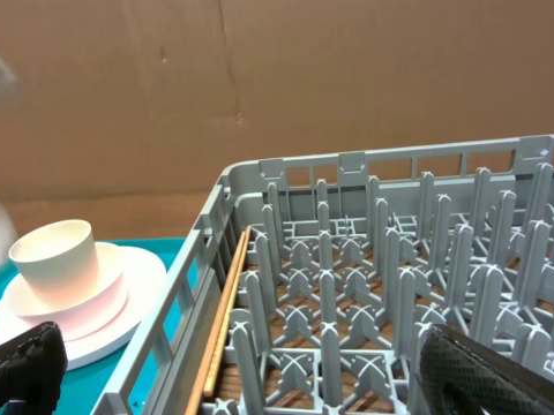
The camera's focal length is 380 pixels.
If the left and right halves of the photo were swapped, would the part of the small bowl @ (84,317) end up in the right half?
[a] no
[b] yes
[b]

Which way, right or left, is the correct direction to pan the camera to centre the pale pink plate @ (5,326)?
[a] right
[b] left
[b]

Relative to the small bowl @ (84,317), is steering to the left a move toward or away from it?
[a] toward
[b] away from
[a]

